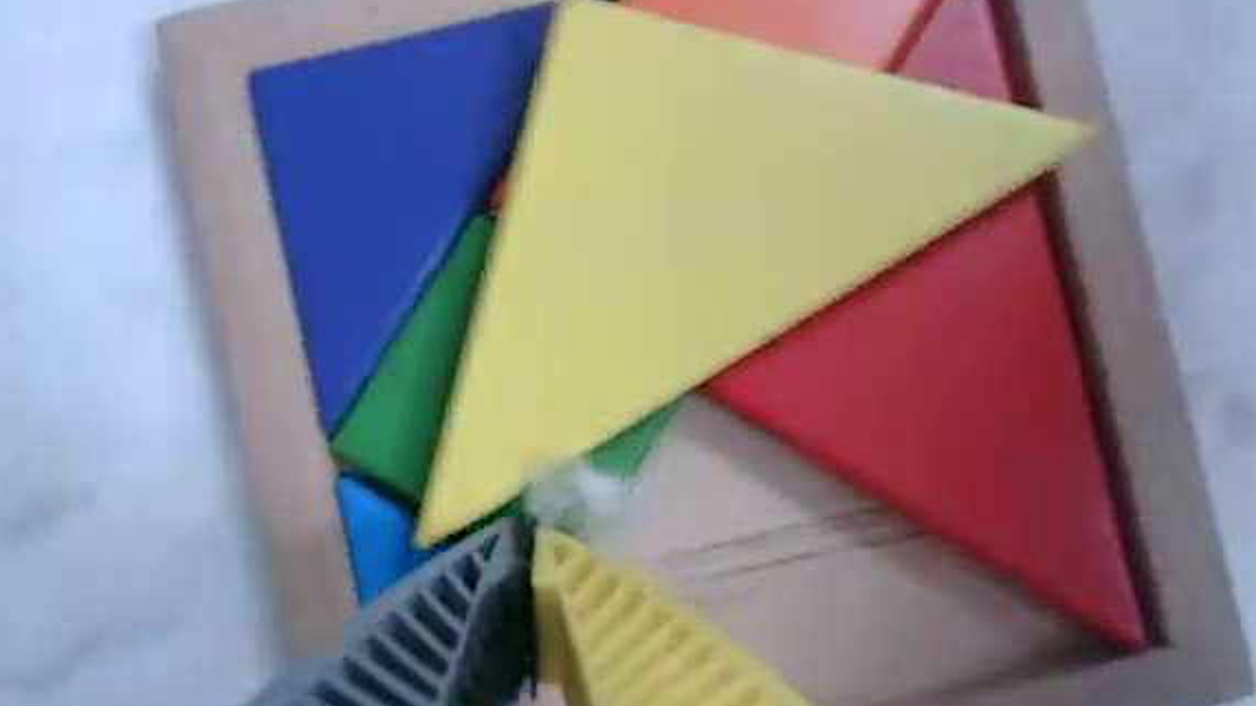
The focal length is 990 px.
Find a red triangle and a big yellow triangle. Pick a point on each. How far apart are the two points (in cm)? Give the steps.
Red triangle: at (933, 388), depth ≈ 13.0 cm
Big yellow triangle: at (713, 183), depth ≈ 12.3 cm
Difference in the image plane ≈ 3.9 cm
Depth difference = 13.0 - 12.3 = 0.7 cm
Total distance = √(difference in the image plane² + depth difference²) = √(3.9² + 0.7²) = 4.0 cm
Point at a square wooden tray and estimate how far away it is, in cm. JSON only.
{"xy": [953, 678], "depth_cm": 13.4}
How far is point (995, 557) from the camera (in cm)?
13.0
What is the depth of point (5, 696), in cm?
13.1
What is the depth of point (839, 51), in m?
0.13
